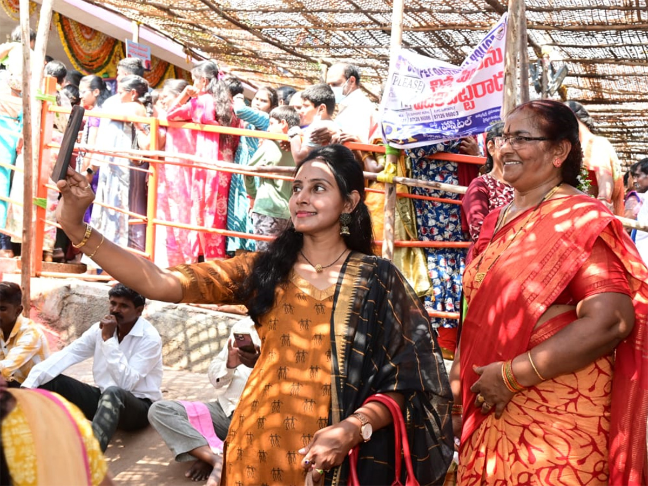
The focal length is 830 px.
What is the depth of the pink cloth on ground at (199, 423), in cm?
475.8
